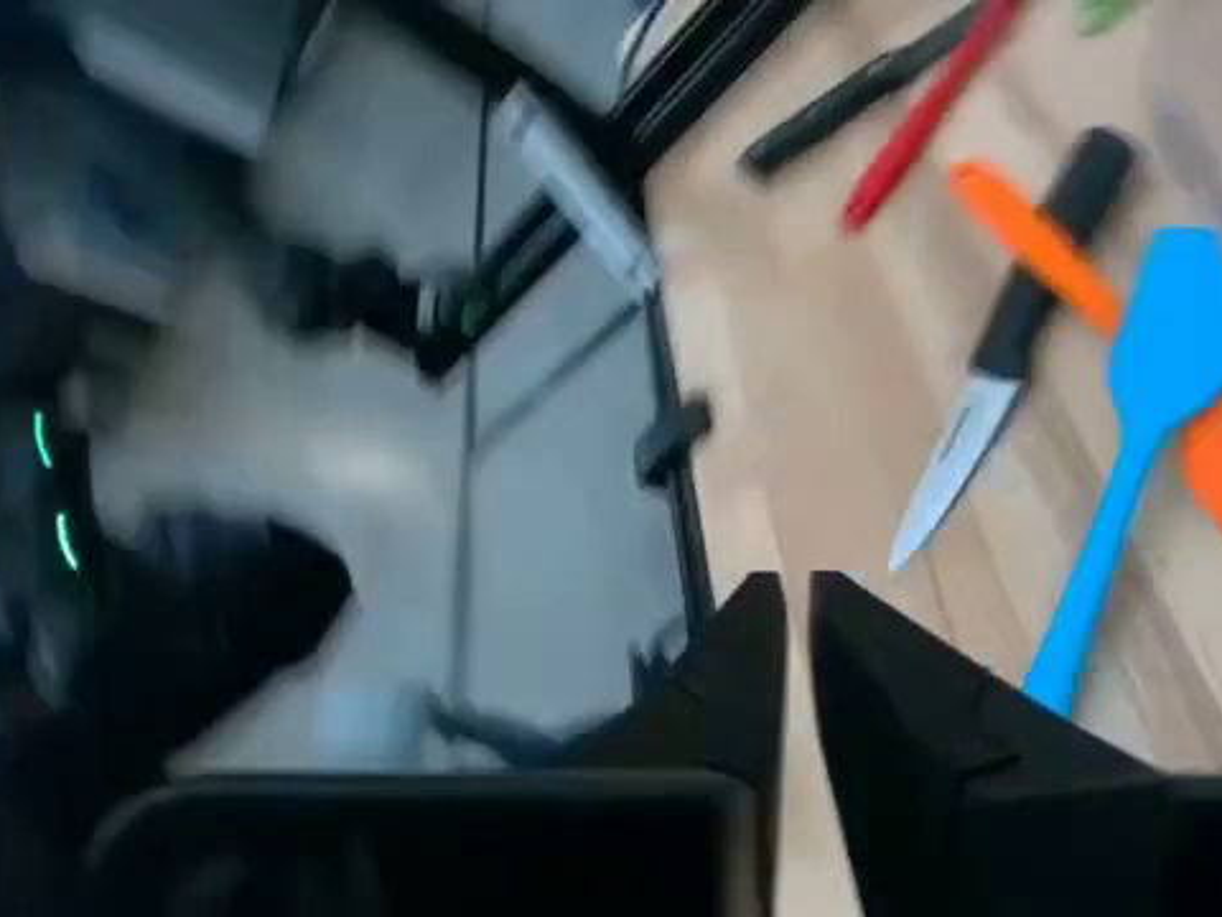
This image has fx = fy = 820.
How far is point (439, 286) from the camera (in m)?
0.701
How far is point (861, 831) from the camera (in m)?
0.079
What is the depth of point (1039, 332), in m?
0.312
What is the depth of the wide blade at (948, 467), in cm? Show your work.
True span ≈ 8.5 cm
Endpoints: (892, 569), (997, 380)
Span in pixels = sqrt((997 - 892)^2 + (569 - 380)^2) = 216 px
Depth = focal length * true span / span in pixels = 820 * 8.5 / 216 = 32.3 cm
